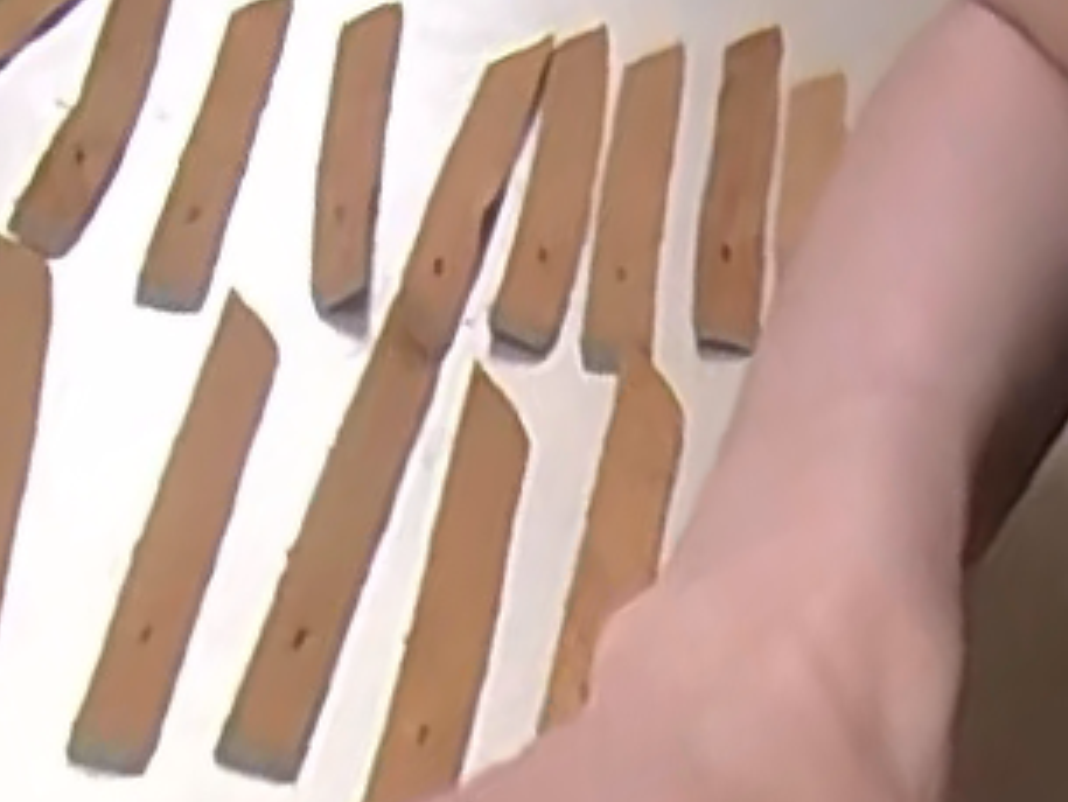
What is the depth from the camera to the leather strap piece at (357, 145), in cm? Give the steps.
Edges: (370, 9), (333, 323)
Real span across the view: about 8.3 cm
Apparent span = sqrt((370 - 333)^2 + (323 - 9)^2) = 316 px
Focal length: about 2000 px
Depth = focal length * real span / apparent span = 2000 * 8.3 / 316 = 52.5 cm
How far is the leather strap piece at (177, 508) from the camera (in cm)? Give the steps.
Edges: (256, 314), (104, 771)
Real span across the view: about 10.4 cm
Apparent span = sqrt((256 - 104)^2 + (771 - 314)^2) = 482 px
Depth = focal length * real span / apparent span = 2000 * 10.4 / 482 = 43.2 cm
